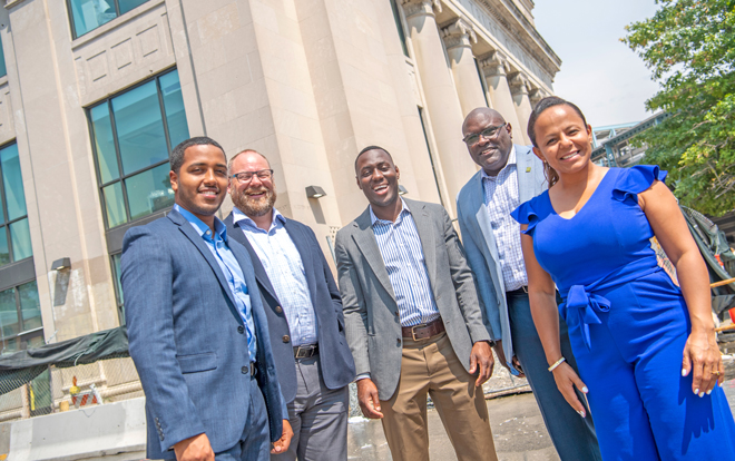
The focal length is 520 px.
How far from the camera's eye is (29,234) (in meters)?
15.2

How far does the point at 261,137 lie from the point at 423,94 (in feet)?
27.6

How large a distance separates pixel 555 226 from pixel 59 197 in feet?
49.1

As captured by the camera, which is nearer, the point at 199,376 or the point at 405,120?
the point at 199,376

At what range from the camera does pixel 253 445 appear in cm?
264

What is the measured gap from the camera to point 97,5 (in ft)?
46.5

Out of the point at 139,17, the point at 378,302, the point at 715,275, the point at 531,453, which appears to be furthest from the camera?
the point at 139,17

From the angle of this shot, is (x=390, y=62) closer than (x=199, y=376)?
No

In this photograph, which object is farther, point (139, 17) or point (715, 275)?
point (139, 17)

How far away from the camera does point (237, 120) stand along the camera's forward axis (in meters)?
11.3

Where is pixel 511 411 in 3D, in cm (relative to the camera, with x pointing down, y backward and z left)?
(239, -679, -190)

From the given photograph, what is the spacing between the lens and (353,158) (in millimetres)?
11867

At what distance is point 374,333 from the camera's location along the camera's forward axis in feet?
12.2

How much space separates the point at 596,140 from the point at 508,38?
40.0 meters

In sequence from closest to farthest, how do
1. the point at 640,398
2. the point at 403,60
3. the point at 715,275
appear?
1. the point at 640,398
2. the point at 715,275
3. the point at 403,60

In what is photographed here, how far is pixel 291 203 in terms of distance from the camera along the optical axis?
413 inches

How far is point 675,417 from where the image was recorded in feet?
7.09

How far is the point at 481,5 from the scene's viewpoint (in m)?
23.7

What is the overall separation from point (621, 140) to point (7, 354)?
41.5 metres

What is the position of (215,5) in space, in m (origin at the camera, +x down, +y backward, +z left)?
(-5.10, -11.65, 3.44)

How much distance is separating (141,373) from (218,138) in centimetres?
992

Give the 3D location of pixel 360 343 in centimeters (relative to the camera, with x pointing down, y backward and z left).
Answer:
(82, -374, 5)

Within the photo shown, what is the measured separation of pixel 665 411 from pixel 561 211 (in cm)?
101
